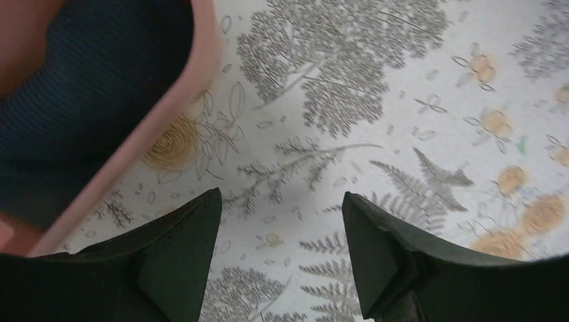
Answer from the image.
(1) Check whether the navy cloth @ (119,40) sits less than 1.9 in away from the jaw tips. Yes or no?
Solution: No
